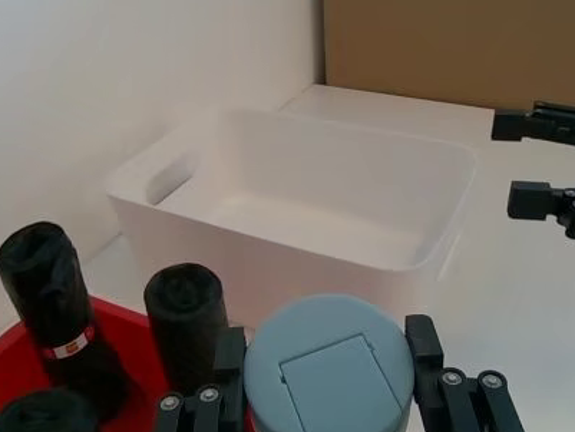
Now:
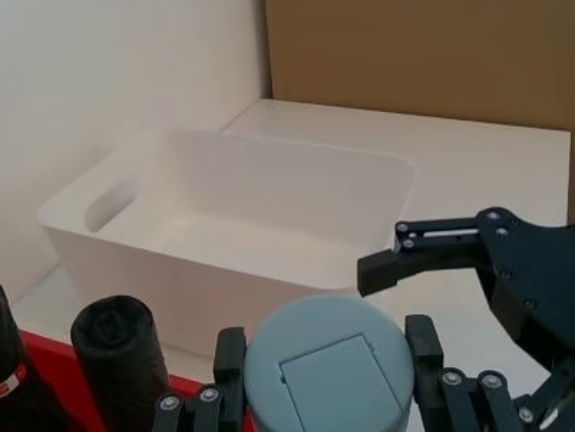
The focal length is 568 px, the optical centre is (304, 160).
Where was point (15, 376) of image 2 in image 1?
[84, 336]
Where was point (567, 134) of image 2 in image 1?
out of view
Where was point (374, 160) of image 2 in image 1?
[434, 147]
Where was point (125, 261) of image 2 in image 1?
[187, 234]
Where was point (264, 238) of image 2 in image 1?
[317, 220]
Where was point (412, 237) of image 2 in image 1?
moved
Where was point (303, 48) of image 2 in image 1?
[360, 33]
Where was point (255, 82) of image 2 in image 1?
[309, 67]
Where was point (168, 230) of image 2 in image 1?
[223, 207]
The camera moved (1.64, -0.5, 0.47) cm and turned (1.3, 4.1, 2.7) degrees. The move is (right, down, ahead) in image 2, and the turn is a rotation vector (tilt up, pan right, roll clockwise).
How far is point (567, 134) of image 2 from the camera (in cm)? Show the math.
Match in image 1: out of view, so can't triangulate
Depth by eye ≈ 78.5 cm
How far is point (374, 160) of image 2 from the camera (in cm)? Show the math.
Match in image 1: (434, 147)
Lens distortion: small
Corrected for the turn = (434, 147) rotated by (-1.3, -4.1, -2.7) degrees = (391, 155)
Disparity in x = 391 - 374 = 17 px
Pixels from centre = 391 - 304 = 87 px
Depth = (focal length * move right - pixels from centre * move ahead) / disparity = (568 * 1.64 - 87 * 0.47) / 17 = (931.52 - 40.89) / 17 = 890.63 / 17 = 52.4 cm
